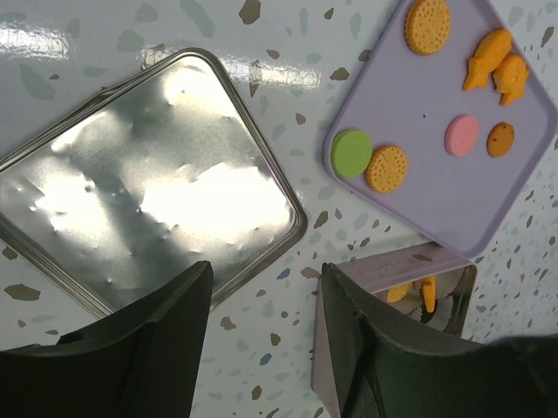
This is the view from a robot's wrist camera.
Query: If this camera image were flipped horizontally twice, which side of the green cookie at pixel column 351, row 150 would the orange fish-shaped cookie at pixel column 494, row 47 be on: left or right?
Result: Right
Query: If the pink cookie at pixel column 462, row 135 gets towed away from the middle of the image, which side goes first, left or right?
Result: Right
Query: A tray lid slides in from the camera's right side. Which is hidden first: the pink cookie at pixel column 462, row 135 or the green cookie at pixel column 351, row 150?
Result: The pink cookie
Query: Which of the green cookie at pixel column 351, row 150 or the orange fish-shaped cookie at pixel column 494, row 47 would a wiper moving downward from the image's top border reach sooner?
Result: The orange fish-shaped cookie
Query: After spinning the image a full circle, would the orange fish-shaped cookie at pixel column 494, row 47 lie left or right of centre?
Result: Right
